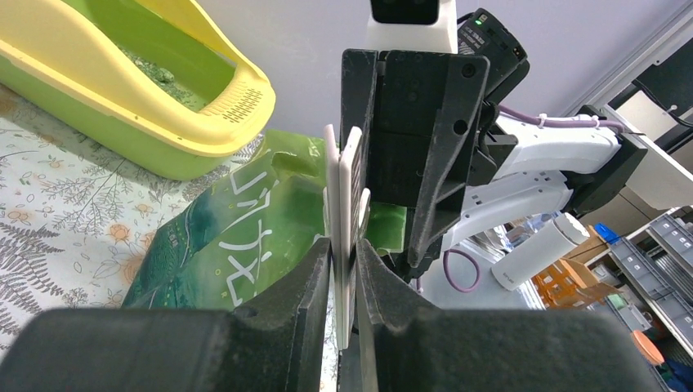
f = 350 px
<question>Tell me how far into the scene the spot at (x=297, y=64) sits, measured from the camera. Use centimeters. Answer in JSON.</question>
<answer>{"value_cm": 66.9}</answer>
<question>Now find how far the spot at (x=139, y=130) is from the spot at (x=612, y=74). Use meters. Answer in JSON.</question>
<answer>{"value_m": 0.795}</answer>
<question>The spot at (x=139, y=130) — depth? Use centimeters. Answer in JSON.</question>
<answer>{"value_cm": 39.3}</answer>
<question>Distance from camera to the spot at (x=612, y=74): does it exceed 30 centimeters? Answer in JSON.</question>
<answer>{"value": true}</answer>
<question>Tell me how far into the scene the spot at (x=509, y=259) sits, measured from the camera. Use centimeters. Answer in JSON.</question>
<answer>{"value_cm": 80.2}</answer>
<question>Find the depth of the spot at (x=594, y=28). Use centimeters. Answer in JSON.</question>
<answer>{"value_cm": 61.9}</answer>
